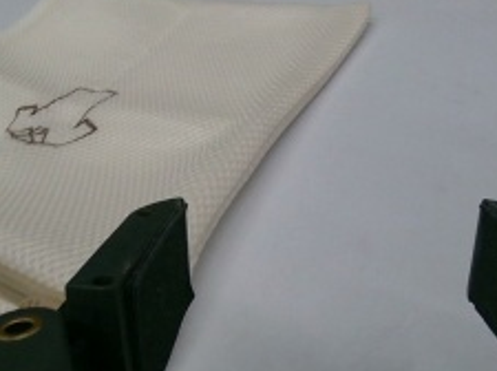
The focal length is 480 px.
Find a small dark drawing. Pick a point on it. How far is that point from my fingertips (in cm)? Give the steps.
Where the fingertips would meet: at (326, 241), depth ≈ 11.2 cm
Small dark drawing: at (58, 118), depth ≈ 30.2 cm
Forward = object depth - fingertip depth = 30.2 - 11.2 = 19.0 cm
Right of the fingertips ≈ -15.4 cm
Down from the fingertips ≈ -6.7 cm
Straight-line distance = √(forward² + right² + down²) = √(19.0² + (-15.4)² + (-6.7)²) = 25.4 cm
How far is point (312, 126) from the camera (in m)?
0.281
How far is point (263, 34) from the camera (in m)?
0.359
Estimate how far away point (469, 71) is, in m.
0.311
